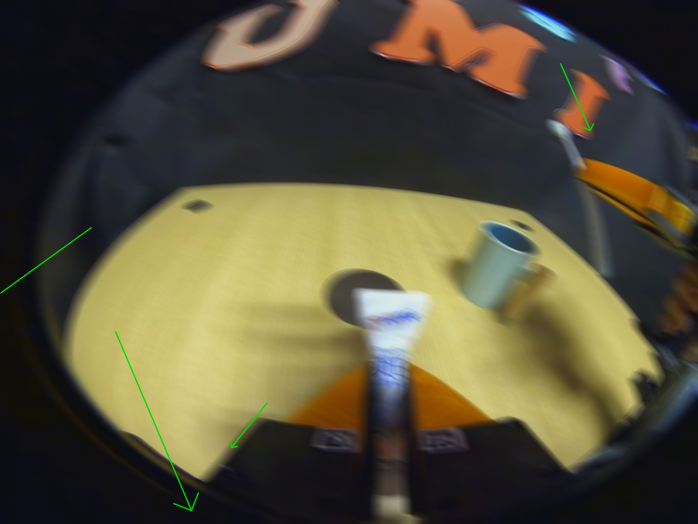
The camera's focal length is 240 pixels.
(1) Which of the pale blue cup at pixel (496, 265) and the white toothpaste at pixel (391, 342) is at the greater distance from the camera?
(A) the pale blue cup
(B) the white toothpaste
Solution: A
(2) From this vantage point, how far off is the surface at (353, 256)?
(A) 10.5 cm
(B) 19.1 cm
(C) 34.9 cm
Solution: C
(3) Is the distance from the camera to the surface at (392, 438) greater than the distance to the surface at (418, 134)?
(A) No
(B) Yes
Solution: A
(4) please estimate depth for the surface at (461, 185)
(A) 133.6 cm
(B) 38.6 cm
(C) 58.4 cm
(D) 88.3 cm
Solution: C
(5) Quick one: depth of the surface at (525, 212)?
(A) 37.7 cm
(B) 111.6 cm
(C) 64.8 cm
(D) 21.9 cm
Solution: C
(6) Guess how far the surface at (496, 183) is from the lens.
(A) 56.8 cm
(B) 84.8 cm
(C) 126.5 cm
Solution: A
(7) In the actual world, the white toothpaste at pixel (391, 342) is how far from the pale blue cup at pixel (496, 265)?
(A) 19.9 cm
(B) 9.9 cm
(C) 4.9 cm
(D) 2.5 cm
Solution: A
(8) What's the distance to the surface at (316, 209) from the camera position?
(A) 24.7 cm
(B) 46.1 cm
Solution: B
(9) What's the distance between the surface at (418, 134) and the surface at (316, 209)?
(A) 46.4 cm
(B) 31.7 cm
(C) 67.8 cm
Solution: B
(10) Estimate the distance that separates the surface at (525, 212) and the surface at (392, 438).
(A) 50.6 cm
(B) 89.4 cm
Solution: B
